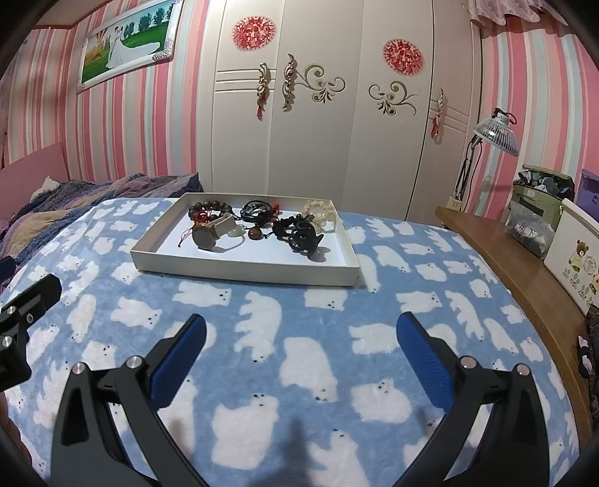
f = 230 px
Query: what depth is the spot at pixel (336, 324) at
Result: 25.7 cm
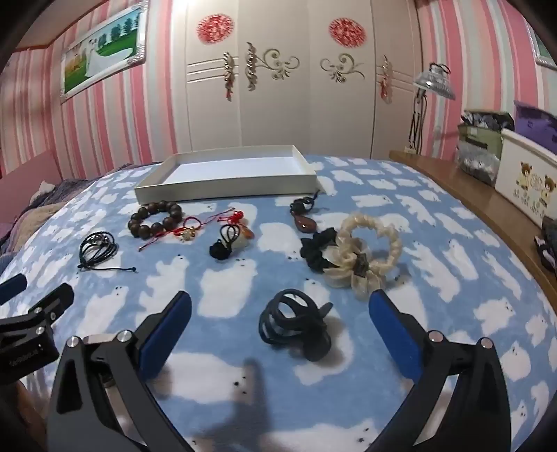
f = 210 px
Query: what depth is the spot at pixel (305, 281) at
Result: 20.0 cm
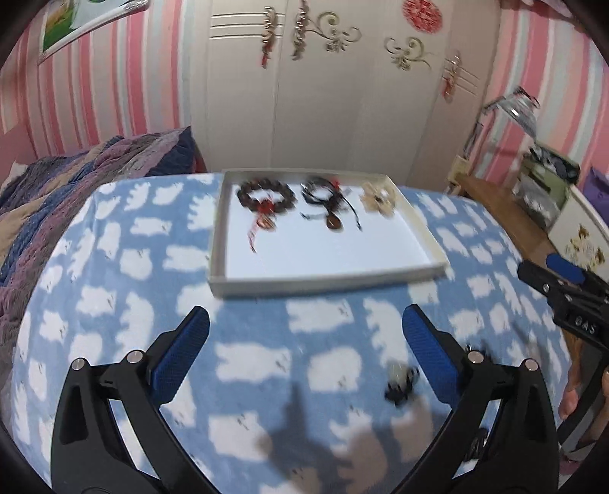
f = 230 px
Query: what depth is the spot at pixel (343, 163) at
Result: 118.3 cm
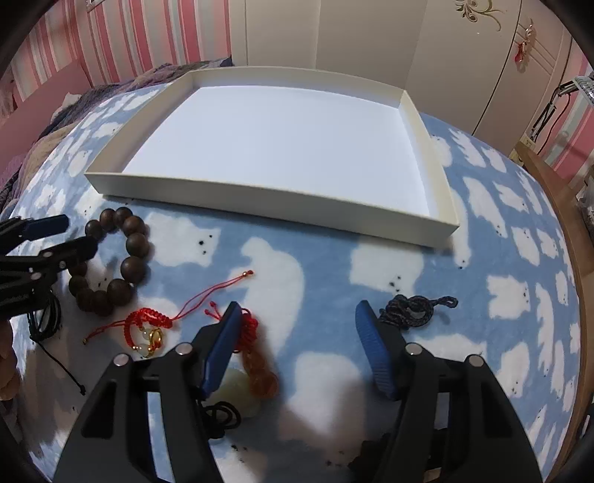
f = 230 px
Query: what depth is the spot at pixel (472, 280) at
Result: 14.7 cm
